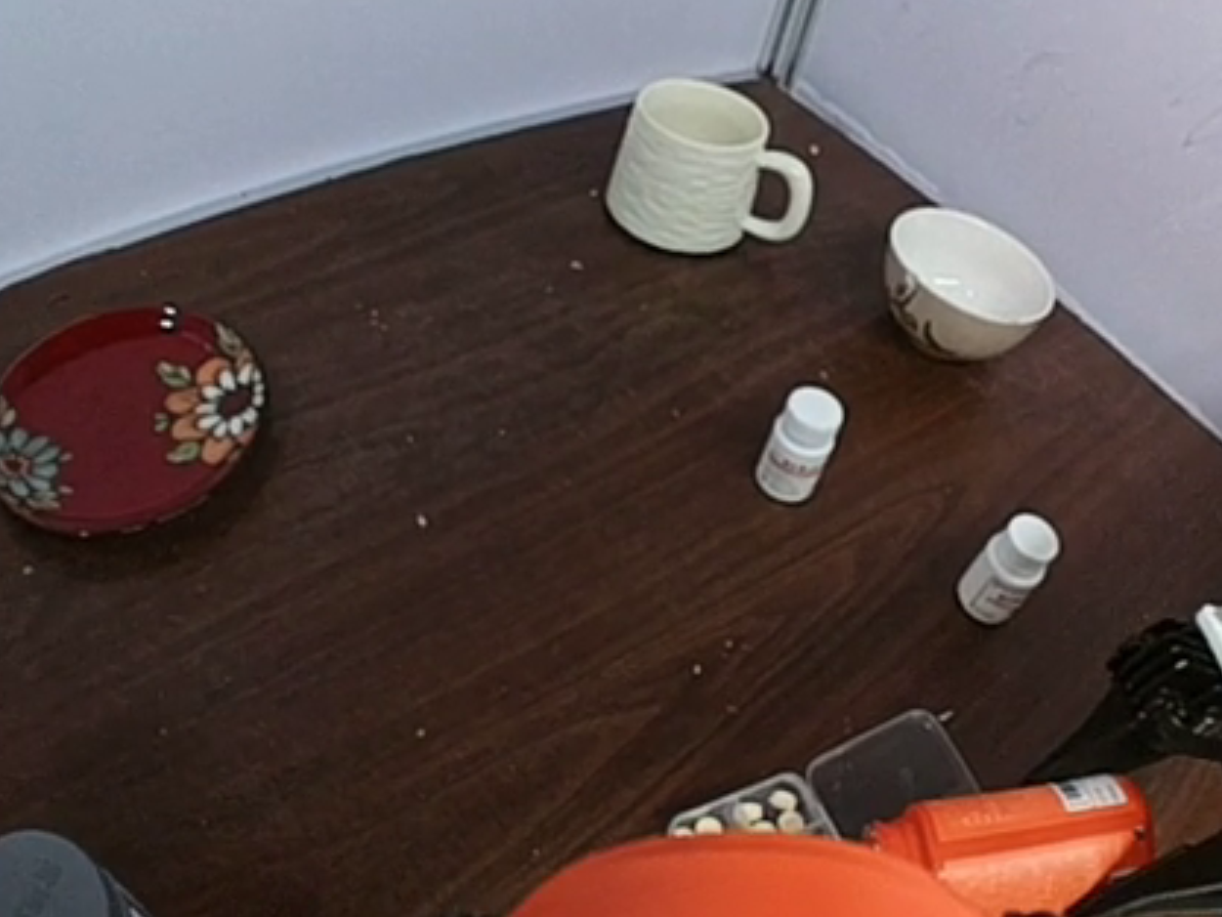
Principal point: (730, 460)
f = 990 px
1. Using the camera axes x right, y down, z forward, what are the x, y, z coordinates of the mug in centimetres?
(-3.0, -17.8, 61.4)
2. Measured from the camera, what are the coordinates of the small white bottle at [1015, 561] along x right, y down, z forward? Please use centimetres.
(14.2, 5.0, 48.0)
